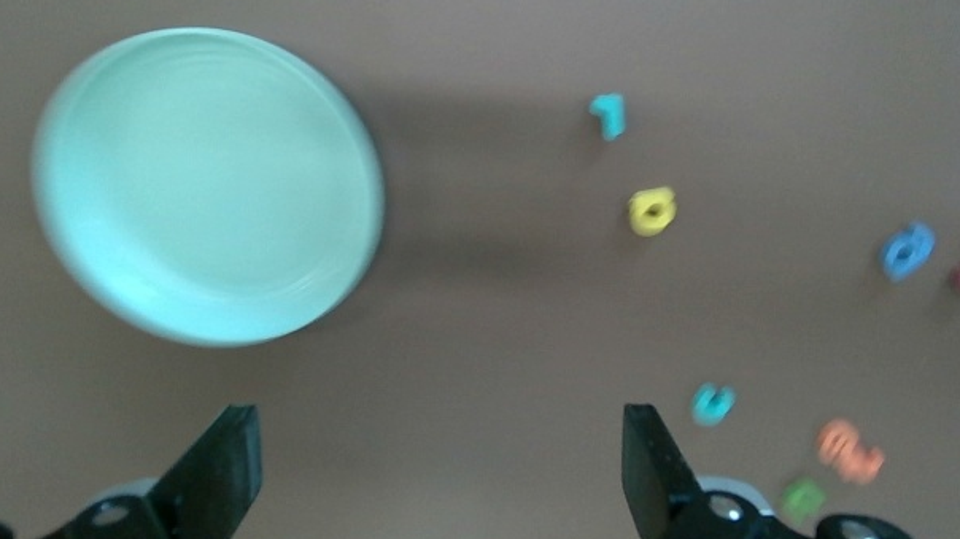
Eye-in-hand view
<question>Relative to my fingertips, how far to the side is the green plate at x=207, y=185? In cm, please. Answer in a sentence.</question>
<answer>I need to move sideways to line up with the green plate at x=207, y=185, and the move is 16.2 cm left.</answer>
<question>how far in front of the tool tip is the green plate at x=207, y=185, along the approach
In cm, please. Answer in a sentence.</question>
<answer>The gripper's remaining advance to be level with the green plate at x=207, y=185 is 22.5 cm.</answer>
